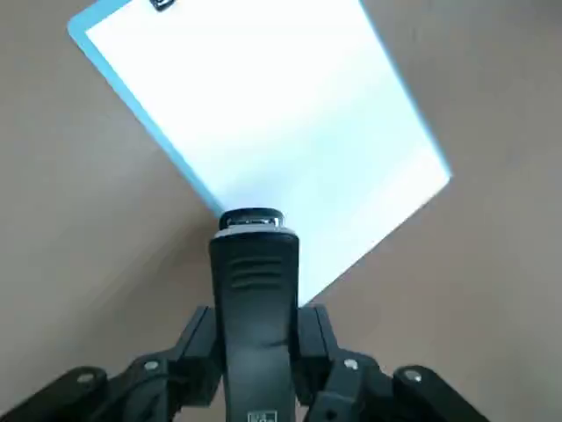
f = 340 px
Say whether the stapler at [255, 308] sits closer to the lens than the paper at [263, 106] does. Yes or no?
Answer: yes
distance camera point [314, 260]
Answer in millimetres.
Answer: Around 334 mm.
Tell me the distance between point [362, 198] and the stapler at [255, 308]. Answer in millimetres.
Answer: Around 242 mm, point to point.
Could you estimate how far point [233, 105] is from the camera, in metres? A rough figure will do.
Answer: Depth: 0.29 m.
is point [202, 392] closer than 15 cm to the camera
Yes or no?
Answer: yes
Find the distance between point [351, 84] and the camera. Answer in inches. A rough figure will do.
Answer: About 12 in from the camera.
